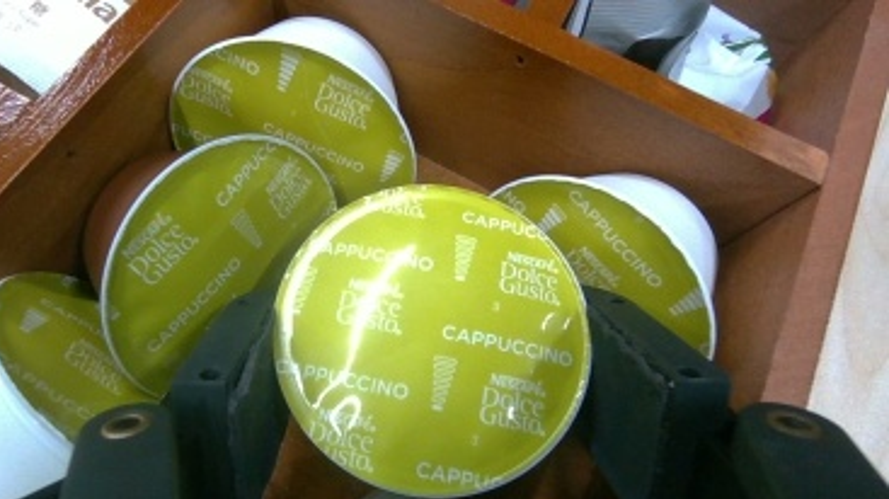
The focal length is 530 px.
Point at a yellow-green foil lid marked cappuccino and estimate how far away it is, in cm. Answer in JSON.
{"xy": [434, 333], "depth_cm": 7.9}
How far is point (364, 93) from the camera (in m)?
0.099
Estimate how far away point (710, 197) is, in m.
0.106
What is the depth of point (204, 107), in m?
0.106
